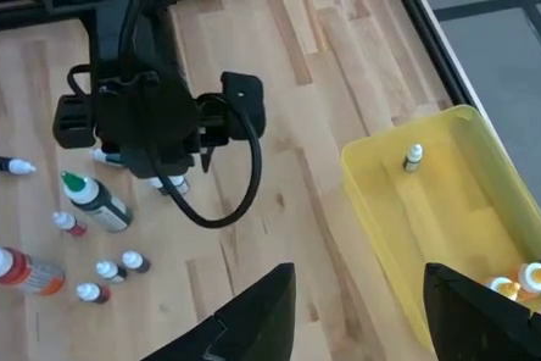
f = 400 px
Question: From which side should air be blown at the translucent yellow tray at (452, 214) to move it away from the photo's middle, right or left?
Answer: Left.

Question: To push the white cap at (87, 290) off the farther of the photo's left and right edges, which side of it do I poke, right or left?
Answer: Left.

